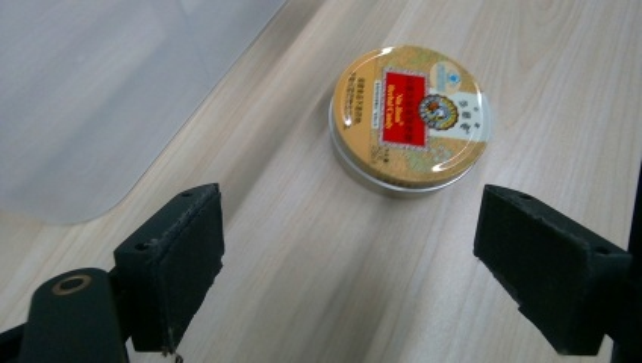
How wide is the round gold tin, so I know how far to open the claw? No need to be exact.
0.07m

